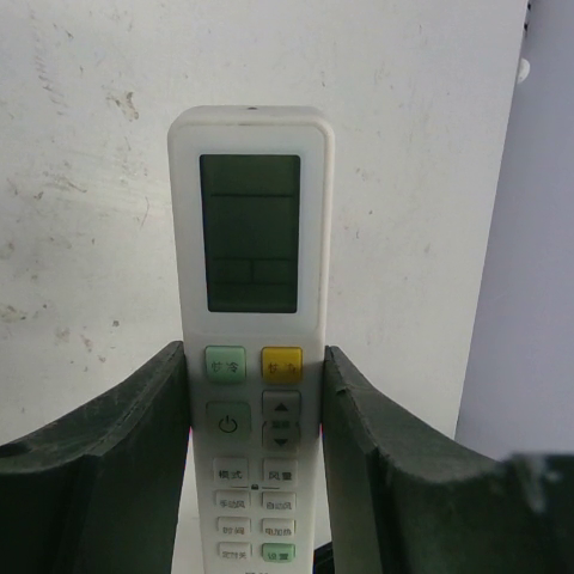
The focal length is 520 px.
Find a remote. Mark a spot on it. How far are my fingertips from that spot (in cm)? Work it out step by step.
Where the fingertips would meet: at (256, 352), depth ≈ 14.9 cm
Remote: at (251, 240), depth ≈ 11.3 cm
Forward = object depth − fingertip depth = 11.3 − 14.9 = -3.6 cm
Right of the fingertips ≈ 0.0 cm
Down from the fingertips ≈ -2.8 cm
Distance = √(forward² + right² + down²) = √((-3.6)² + 0.0² + (-2.8)²) = 4.6 cm
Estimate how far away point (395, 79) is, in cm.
49.6
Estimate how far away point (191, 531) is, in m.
0.384
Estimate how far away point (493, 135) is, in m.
0.691
